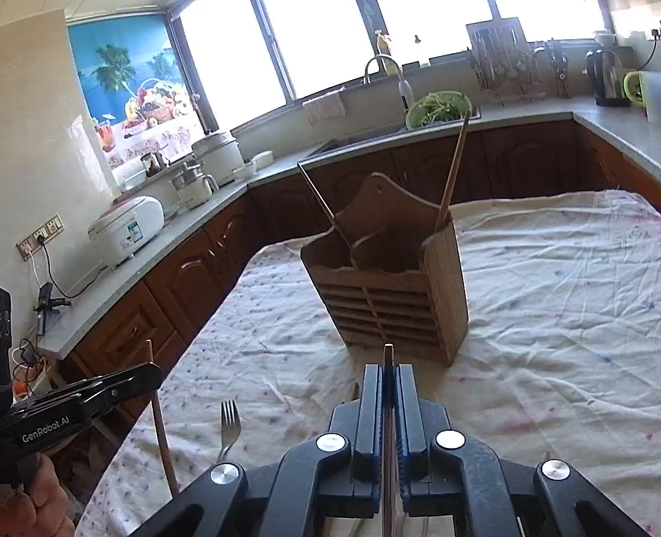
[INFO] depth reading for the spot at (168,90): 194 cm
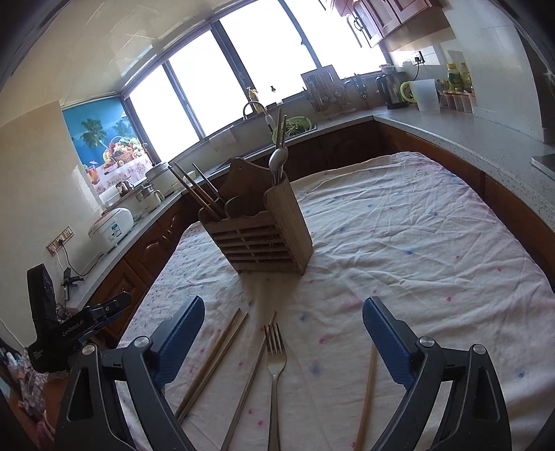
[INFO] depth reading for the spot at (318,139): 115 cm
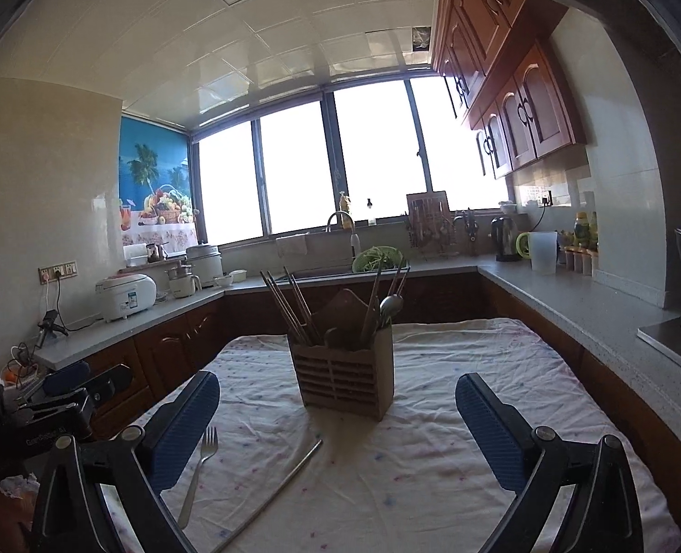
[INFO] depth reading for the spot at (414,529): 18 cm
